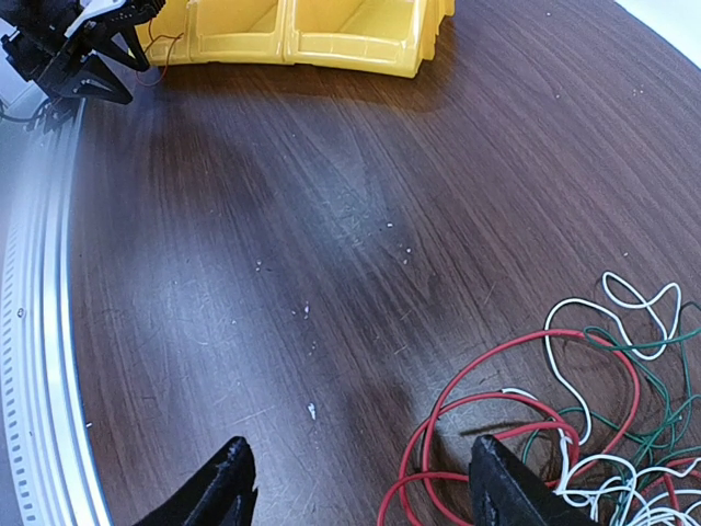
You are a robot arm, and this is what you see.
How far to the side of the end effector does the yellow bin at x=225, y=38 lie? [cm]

Left by 13.1 centimetres

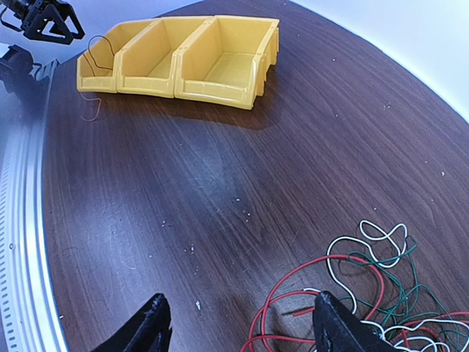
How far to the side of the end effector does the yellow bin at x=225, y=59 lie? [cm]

Left by 2.7 centimetres

